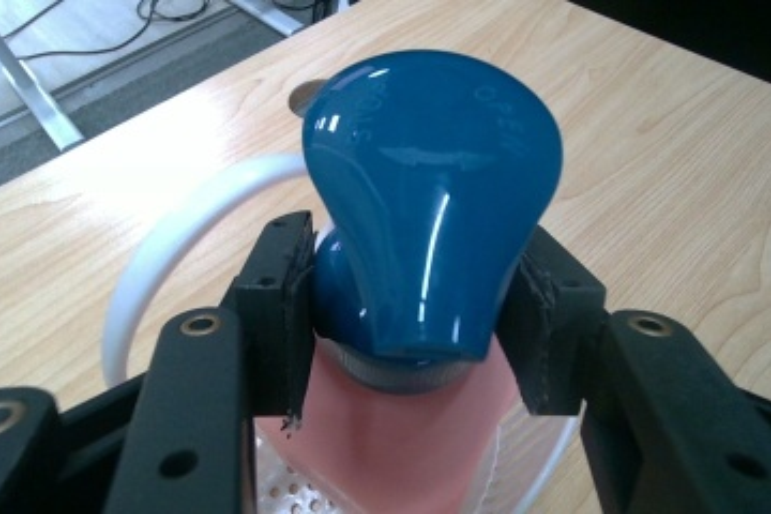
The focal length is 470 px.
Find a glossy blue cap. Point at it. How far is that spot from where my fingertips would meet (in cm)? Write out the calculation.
Where the fingertips would meet: pixel (412, 265), depth ≈ 11.2 cm
Glossy blue cap: pixel (435, 148), depth ≈ 7.5 cm
Ahead = object depth - fingertip depth = 7.5 - 11.2 = -3.7 cm
Right of the fingertips ≈ 0.1 cm
Down from the fingertips ≈ -1.9 cm
Straight-line distance = √(ahead² + right² + down²) = √((-3.7)² + 0.1² + (-1.9)²) = 4.2 cm
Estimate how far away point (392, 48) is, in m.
0.385
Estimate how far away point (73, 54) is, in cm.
149.4
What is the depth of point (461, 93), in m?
0.079
